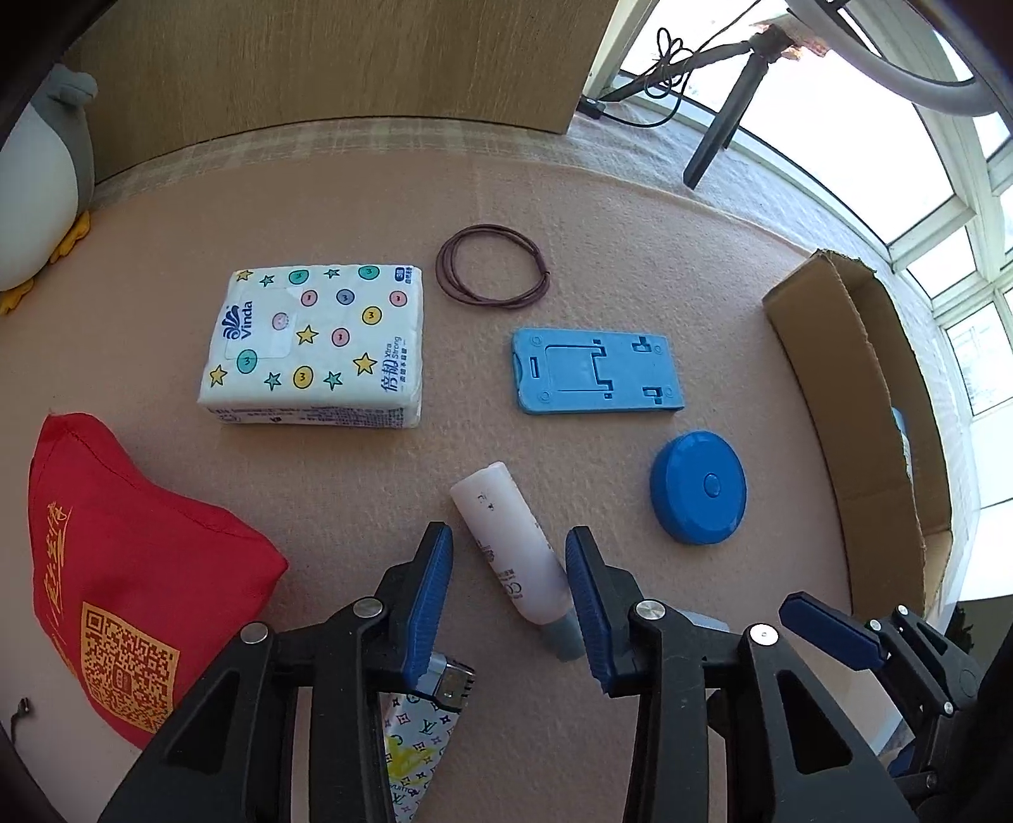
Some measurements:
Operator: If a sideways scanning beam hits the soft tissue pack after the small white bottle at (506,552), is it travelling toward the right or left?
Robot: Left
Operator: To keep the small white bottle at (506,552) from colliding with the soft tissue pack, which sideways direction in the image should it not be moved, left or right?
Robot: Left
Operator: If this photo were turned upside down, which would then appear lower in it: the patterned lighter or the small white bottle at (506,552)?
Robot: The small white bottle
